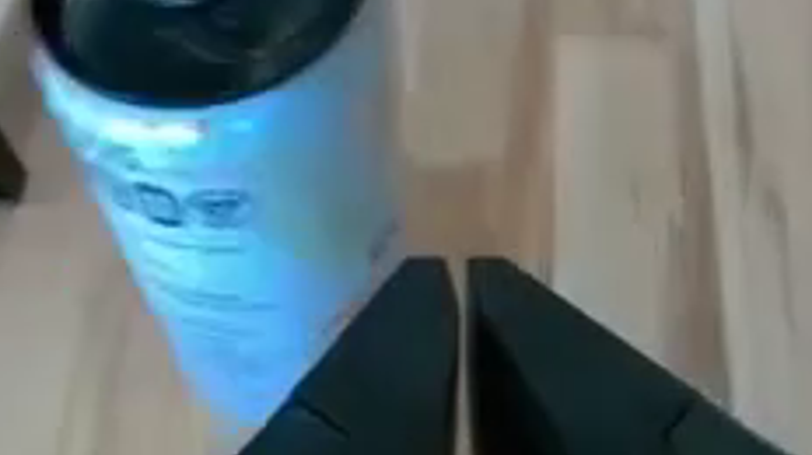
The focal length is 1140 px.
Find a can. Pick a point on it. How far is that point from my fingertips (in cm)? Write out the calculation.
Where the fingertips would meet: pixel (462, 313), depth: about 11.0 cm
Can: pixel (229, 159), depth: about 16.9 cm
Ahead = object depth - fingertip depth = 16.9 - 11.0 = 5.9 cm
Right of the fingertips: about -2.9 cm
Down from the fingertips: about -1.3 cm
Distance = sqrt(ahead^2 + right^2 + down^2) = sqrt(5.9^2 + (-2.9)^2 + (-1.3)^2) = 6.7 cm
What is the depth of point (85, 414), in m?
0.30
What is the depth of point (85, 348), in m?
0.31
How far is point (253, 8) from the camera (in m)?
0.17
